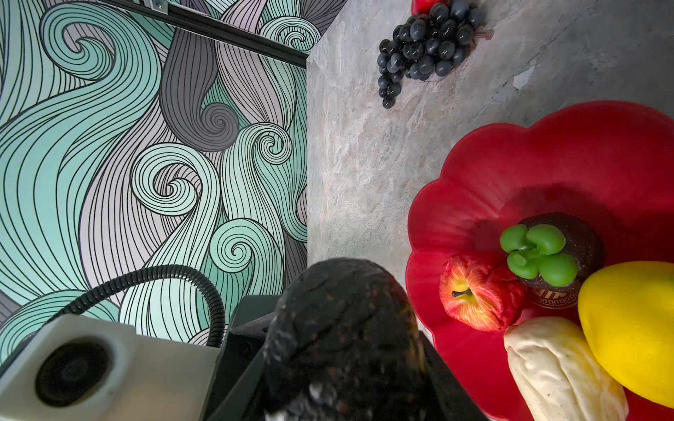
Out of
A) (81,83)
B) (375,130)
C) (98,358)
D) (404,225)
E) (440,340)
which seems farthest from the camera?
(81,83)

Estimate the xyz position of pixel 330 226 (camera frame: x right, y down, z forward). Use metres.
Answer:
(-0.013, 0.035, 0.578)

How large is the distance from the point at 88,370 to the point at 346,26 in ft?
2.010

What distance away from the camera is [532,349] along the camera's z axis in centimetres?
17.0

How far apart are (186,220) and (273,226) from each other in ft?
0.720

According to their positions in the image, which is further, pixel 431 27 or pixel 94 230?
pixel 94 230

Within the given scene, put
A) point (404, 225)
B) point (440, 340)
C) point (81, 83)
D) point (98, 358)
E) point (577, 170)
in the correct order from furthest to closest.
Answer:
point (81, 83), point (404, 225), point (440, 340), point (577, 170), point (98, 358)

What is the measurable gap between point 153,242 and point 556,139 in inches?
28.94

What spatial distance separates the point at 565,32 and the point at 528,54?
0.028 metres

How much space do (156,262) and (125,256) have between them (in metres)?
0.057

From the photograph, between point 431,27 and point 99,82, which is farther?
point 99,82

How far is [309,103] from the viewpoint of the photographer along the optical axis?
68.8 centimetres

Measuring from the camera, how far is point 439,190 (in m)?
0.264

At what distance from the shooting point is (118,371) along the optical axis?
0.109m

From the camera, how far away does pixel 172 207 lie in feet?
1.962

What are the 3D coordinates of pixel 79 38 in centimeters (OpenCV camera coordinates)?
(-53.5, -33.5, 51.5)

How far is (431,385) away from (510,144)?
20.8cm

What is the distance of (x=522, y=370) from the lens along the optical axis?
170 mm

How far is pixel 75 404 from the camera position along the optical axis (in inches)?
3.82

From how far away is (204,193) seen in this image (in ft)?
2.074

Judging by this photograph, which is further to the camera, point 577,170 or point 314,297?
point 577,170

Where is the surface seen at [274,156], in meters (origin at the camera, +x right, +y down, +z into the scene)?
(-0.183, -0.154, 0.721)

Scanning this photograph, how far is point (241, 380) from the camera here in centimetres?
6.9
